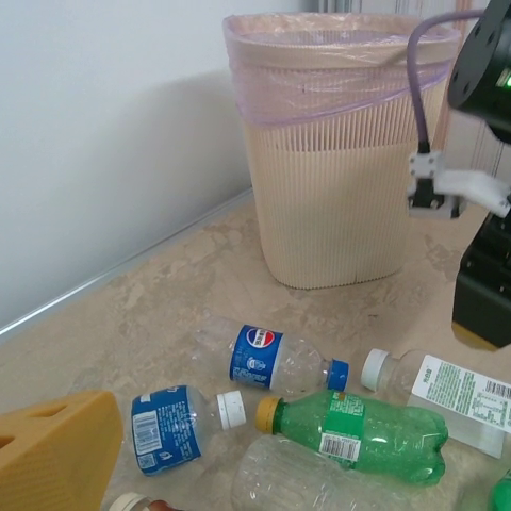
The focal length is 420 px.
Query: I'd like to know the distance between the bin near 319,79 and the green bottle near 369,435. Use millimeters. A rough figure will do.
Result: 313
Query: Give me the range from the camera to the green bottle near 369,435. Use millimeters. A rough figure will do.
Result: 327
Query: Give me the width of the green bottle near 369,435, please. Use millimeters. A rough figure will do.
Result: 54
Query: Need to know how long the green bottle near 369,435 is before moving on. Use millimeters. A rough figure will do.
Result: 155
